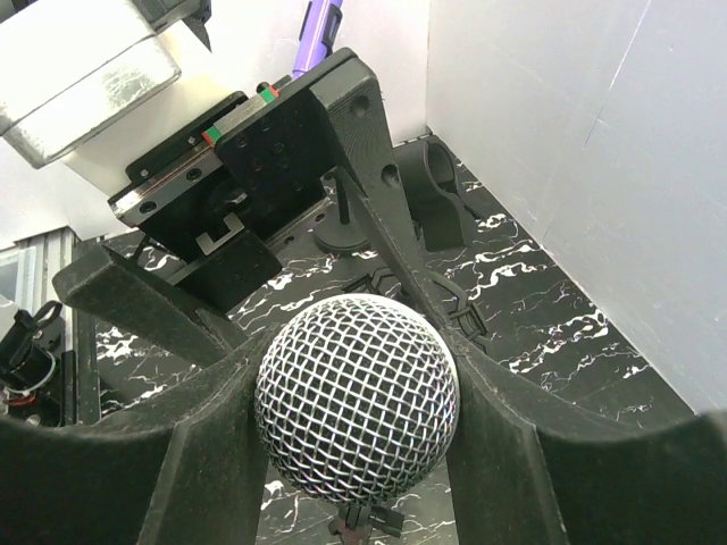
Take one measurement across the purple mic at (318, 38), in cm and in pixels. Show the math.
Actual span: about 3.8 cm
Opposite edges: (301, 33), (332, 43)
Apparent span = sqrt((332 - 301)^2 + (43 - 33)^2) = 33 px
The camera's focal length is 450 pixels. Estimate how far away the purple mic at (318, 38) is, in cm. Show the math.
Distance = focal length * actual span / apparent span = 450 * 3.8 / 33 = 51.8 cm
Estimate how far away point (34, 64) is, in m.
0.102
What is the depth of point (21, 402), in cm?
60.5
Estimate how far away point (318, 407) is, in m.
0.098
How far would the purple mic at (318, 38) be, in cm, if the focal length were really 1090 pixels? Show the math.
Distance = focal length * actual span / apparent span = 1090 * 3.8 / 33 = 125.5 cm
